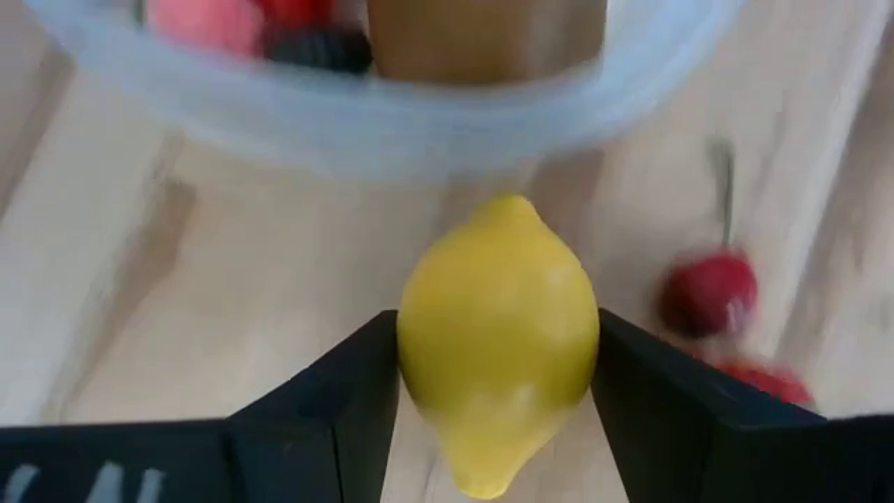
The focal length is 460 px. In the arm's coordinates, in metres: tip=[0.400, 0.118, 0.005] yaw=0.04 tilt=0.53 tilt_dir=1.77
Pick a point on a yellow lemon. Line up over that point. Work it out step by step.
Yellow lemon: pixel (497, 336)
Going straight down, the gripper lands at: (499, 331)
Error right in the picture ≈ -0.001 m
Error up in the picture ≈ -0.001 m
Picture right, in the arm's axes = (cos(yaw), sin(yaw)) = (cos(0.04), sin(0.04)) = (0.999, 0.040)
Picture up, in the arm's axes = (-sin(yaw), cos(yaw)) = (-0.040, 0.999)
Move = error right × picture right + error up × picture up = -0.001 × (0.999, 0.040) + (-0.001) × (-0.040, 0.999) = (-0.001, -0.001) m
New position = tip + move = (0.400, 0.118) + (-0.001, -0.001) = (0.399, 0.117) m
Distance to move = √((-0.001)² + (-0.001)²) = 0.001 m
Already lined up (within 0.02 m)? 0.001 < 0.02, so yes
